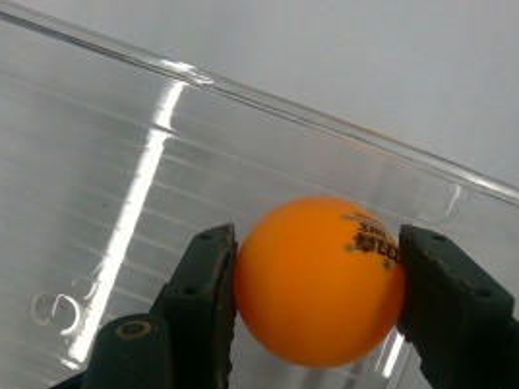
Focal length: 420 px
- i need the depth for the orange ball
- approx. 0.075 meters
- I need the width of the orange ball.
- approx. 0.033 meters
